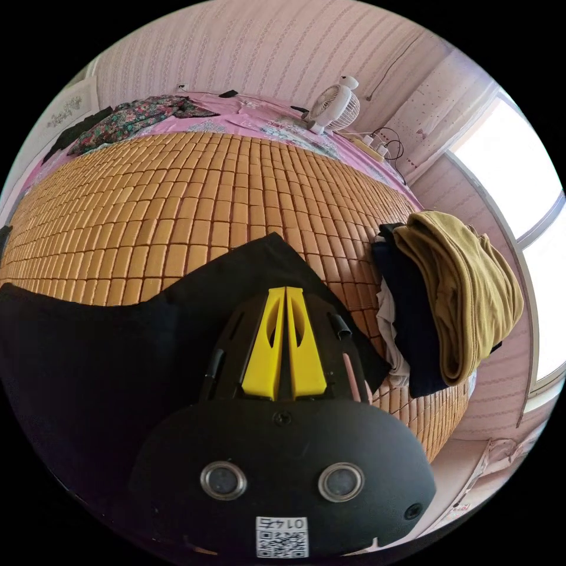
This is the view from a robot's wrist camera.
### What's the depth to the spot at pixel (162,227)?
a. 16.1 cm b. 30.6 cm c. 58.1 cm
a.

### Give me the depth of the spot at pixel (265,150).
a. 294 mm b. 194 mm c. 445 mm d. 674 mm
a.

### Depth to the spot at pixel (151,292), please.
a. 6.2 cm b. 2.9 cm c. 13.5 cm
c.

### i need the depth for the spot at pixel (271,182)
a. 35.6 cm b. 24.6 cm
b.

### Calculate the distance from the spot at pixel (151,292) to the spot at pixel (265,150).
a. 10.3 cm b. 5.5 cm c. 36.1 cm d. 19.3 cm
c.

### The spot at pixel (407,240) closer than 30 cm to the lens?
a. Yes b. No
a.

